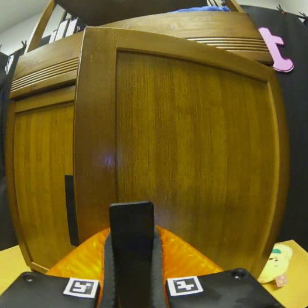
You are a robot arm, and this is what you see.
The range from the camera to the spot at (x=210, y=84) is 19.6 centimeters.
The range from the camera to the spot at (x=82, y=179) is 15.5 centimeters.
The range from the camera to the spot at (x=91, y=225) is 15.5 centimeters.
The range from the camera to the spot at (x=246, y=158) is 21.1 centimeters.
